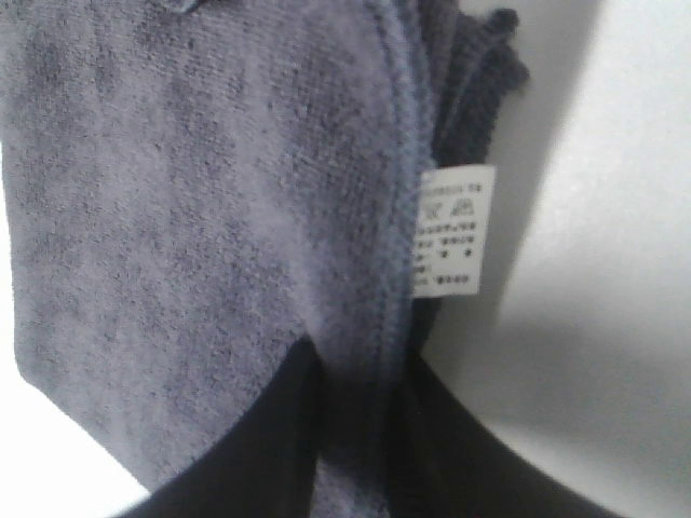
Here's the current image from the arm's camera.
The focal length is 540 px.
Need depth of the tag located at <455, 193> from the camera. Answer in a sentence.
It's 0.090 m away.

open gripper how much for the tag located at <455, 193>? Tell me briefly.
0.012 m, roughly.

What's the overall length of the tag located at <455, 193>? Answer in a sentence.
I make the tag located at <455, 193> about 0.023 m.

